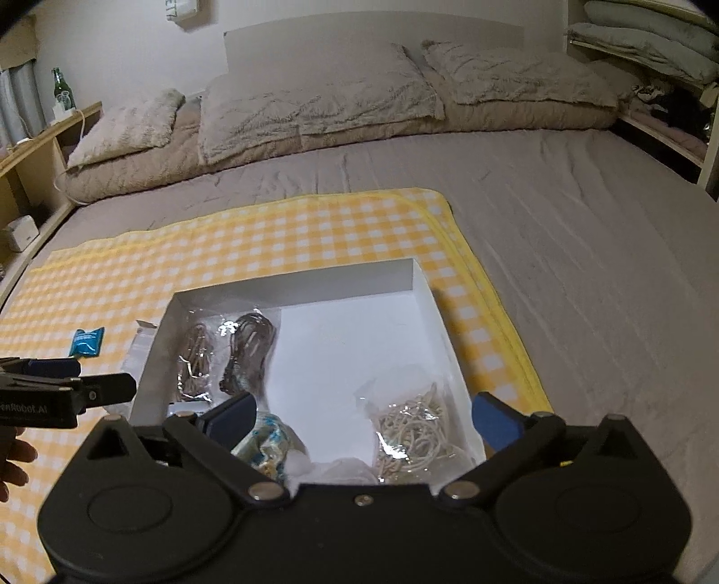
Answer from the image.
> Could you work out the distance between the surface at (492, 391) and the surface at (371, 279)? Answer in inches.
~7.6 inches
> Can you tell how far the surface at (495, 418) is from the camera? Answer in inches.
4.1 inches, roughly.
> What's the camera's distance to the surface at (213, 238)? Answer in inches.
Somewhere near 21.8 inches.
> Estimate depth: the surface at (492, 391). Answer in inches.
12.4 inches from the camera.
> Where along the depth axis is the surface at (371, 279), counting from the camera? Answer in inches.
I'd say 16.1 inches.
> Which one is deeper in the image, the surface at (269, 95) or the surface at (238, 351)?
The surface at (269, 95) lies farther out.
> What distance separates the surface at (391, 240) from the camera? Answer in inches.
20.0 inches.
